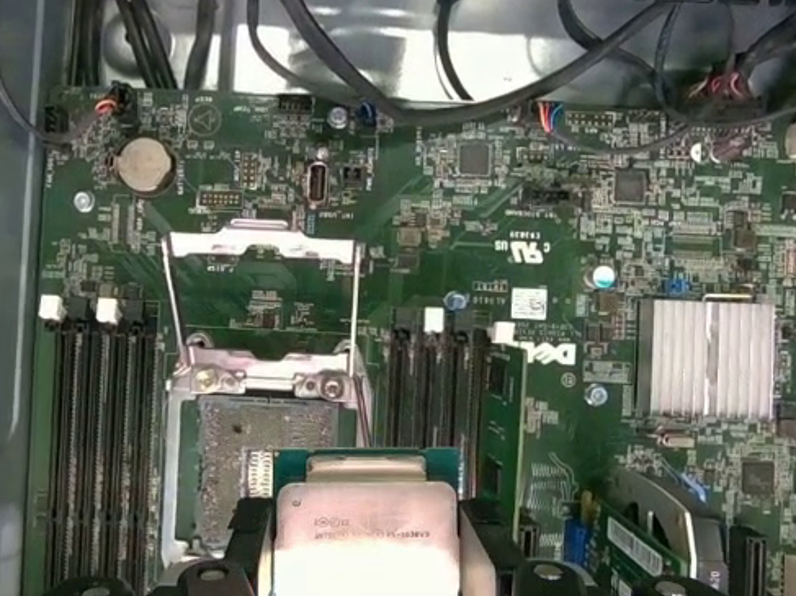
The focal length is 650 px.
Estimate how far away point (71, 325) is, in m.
0.234
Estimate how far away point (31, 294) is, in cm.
24.2
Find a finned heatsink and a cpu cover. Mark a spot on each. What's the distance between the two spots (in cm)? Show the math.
Finned heatsink: pixel (706, 356), depth: about 22.7 cm
Cpu cover: pixel (259, 245), depth: about 24.3 cm
Gap across the image: about 16.4 cm
Depth gap = 24.3 - 22.7 = 1.6 cm
Straight-line distance = sqrt(gap across the image^2 + depth gap^2) = sqrt(16.4^2 + 1.6^2) = 16.5 cm
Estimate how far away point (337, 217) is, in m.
0.243
